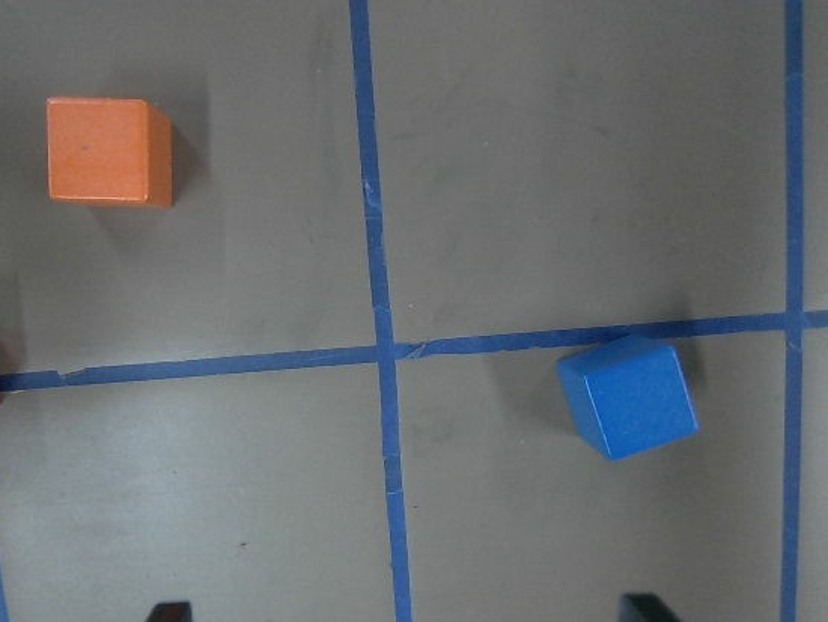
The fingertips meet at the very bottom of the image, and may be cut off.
How far is the blue block displaced vertically from the end effector's aim, in the end effector frame, in mm? Use a full sentence.
The TCP, moving up or down in the tool frame to center on the blue block, needs to go 27 mm up.

I'd like the distance from the camera to the blue block. Use mm. Use a full sentence.
From the viewpoint of this photo, the blue block is 357 mm away.

left or right to line up w/ the blue block? Use a full sentence.
Aligning the TCP with the blue block requires a shift to the right.

